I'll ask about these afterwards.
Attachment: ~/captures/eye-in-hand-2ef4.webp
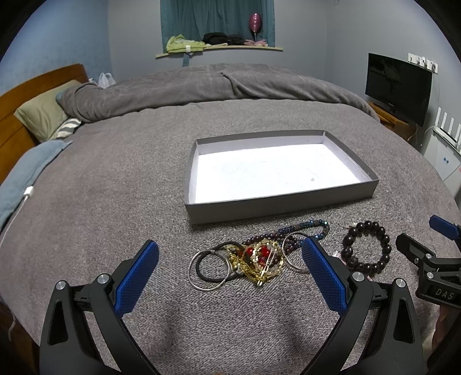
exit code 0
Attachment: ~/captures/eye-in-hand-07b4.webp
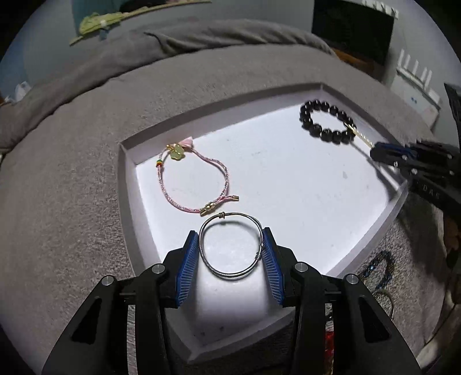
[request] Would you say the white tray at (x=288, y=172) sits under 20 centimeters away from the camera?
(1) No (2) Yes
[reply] 2
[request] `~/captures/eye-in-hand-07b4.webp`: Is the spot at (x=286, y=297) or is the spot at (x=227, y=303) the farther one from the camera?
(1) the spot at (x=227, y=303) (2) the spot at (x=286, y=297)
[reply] 1
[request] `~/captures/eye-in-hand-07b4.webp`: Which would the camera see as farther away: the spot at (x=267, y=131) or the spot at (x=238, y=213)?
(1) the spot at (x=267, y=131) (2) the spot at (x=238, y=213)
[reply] 1
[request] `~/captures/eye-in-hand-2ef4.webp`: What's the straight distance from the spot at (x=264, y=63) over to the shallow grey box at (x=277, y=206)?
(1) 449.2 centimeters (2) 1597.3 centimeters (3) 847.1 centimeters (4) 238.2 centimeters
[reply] 4
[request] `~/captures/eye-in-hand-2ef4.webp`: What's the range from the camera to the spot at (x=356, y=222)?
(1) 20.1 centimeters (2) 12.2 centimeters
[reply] 1
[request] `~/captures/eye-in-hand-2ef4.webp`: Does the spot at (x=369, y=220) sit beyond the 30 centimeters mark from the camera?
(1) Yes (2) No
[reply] 2
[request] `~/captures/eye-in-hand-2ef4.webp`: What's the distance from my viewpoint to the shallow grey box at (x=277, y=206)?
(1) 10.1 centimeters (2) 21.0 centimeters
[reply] 2
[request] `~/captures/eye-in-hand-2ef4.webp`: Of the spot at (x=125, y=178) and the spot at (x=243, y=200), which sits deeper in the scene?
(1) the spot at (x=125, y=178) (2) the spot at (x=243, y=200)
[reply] 1
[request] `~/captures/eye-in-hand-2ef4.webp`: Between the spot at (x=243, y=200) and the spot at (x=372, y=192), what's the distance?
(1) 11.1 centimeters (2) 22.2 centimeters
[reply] 2
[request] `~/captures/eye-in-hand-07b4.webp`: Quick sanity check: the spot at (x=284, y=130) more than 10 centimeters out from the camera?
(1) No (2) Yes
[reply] 2
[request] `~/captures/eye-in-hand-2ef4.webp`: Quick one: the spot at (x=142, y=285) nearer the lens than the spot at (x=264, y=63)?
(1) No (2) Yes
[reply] 2
